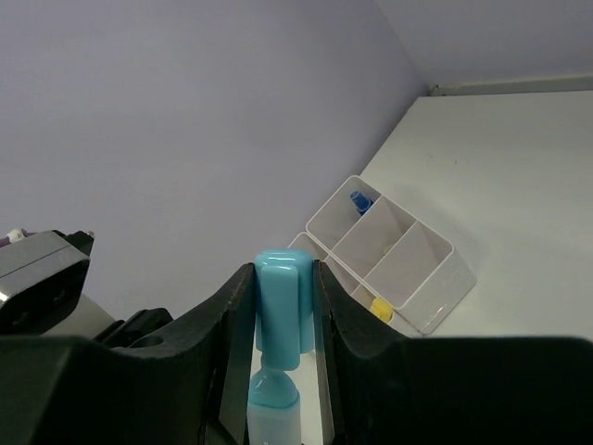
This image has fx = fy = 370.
Query: What's the distance to the spot at (62, 303) from the camera position?
Result: 16.6 cm
Query: please estimate depth for the spot at (188, 286)
Result: 63.0 cm
Query: Which one is closer to the lens, the spot at (26, 311) or the spot at (235, 25), in this image?
Result: The spot at (26, 311)
Query: For the spot at (554, 206) and the spot at (76, 160), whose distance to the camera is larger?
Result: The spot at (76, 160)
